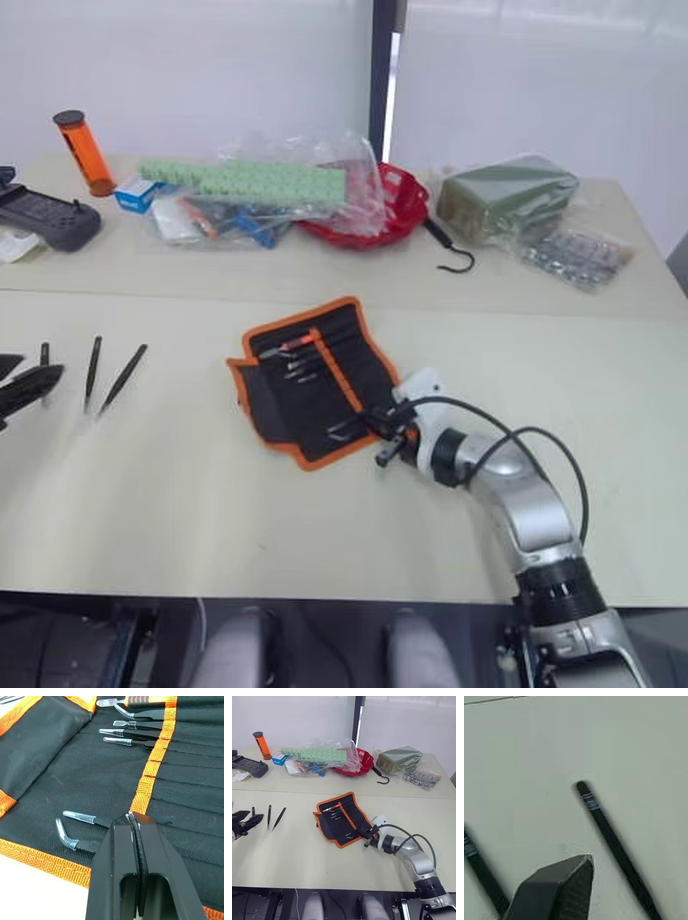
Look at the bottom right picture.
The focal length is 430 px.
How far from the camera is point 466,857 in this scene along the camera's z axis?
20.8cm

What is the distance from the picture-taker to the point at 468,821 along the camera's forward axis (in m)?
0.226

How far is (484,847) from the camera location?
214 mm

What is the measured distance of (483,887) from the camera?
197mm

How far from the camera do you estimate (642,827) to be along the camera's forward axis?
21.0 cm

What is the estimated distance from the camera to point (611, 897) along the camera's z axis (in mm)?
188

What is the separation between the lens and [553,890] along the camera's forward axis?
0.074 meters

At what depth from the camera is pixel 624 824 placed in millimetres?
212
